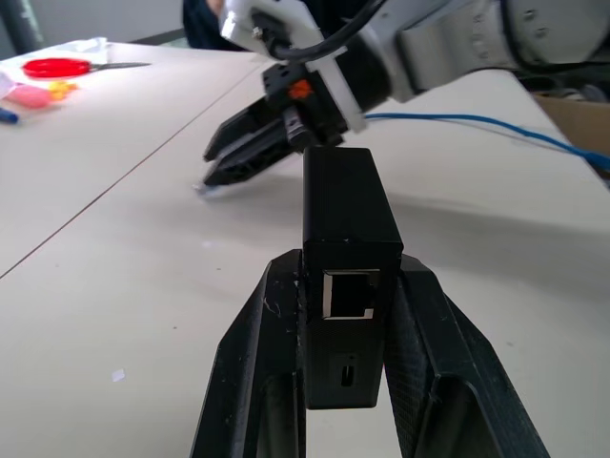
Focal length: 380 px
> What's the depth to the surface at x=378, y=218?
Close to 0.083 metres.
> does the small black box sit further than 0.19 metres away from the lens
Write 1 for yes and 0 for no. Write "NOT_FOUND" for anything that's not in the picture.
0
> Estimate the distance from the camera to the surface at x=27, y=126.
Its depth is about 0.390 metres.
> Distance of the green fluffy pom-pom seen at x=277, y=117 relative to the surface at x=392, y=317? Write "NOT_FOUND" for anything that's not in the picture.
NOT_FOUND
